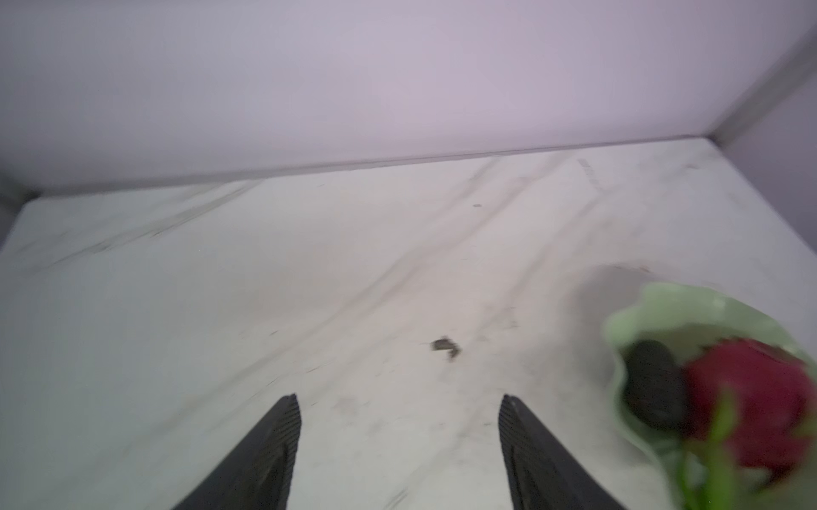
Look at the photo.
<question>If the dark avocado were dragged vertically to the bottom of the photo, would the bottom-left quarter contain it?</question>
<answer>no</answer>
<question>Would the dark avocado be right of centre in a horizontally flipped copy of this image?</question>
<answer>no</answer>
